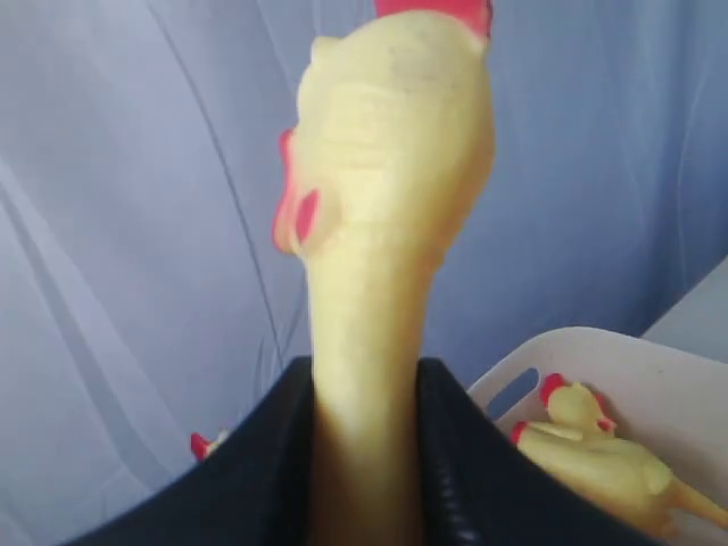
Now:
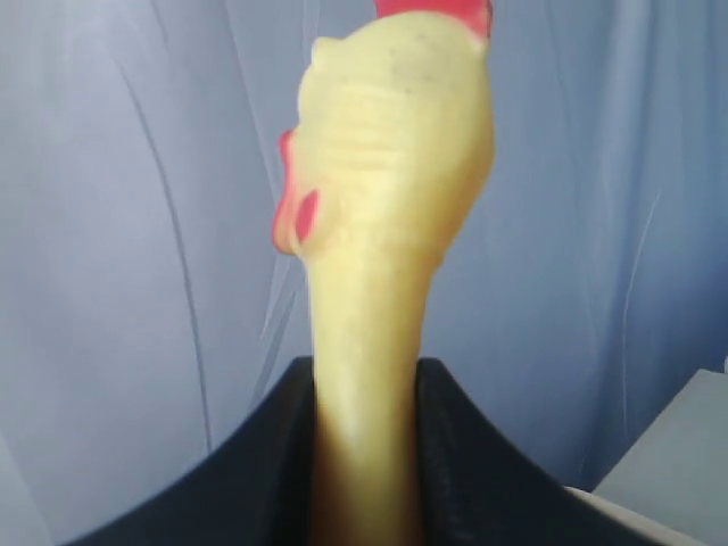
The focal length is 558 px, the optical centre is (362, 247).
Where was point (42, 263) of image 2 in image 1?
[110, 180]
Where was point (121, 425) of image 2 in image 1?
[197, 307]
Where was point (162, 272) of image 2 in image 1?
[207, 180]
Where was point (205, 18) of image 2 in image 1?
out of view
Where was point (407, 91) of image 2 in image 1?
moved
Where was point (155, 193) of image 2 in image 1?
[189, 113]
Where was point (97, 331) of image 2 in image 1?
[163, 232]
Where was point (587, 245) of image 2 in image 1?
[625, 114]
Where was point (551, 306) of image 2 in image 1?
[589, 180]
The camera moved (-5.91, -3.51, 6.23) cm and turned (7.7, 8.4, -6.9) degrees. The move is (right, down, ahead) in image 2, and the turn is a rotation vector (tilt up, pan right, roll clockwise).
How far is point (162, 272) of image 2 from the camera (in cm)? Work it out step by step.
Match in image 1: (207, 180)
Lens distortion: small
Without the rotation = (207, 180) rotated by (-7.7, -8.4, 6.9) degrees = (122, 230)
Parallax in y = 230 - 272 = -42 px
Pixels from centre = 230 - 247 = -17 px
Depth = (focal length × move down - pixels from centre × move ahead) / parallax = (558 × (-3.51) - (-17) × 6.23) / (-42) = (-1958.58 - (-105.91)) / (-42) = -1852.67 / (-42) = 44.1 cm
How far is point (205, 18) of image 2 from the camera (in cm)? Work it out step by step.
Match in image 1: out of view, so can't triangulate
Estimated depth ≈ 44.3 cm
